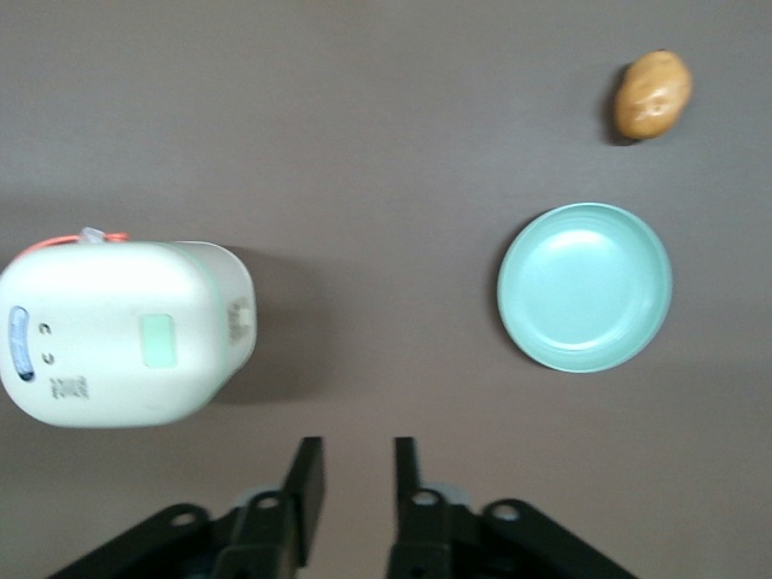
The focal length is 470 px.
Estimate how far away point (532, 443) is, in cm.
58.1
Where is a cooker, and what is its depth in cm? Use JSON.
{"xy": [122, 332], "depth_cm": 37.8}
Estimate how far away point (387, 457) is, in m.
0.584
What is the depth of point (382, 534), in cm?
59.6
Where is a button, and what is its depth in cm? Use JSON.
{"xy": [158, 339], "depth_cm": 38.2}
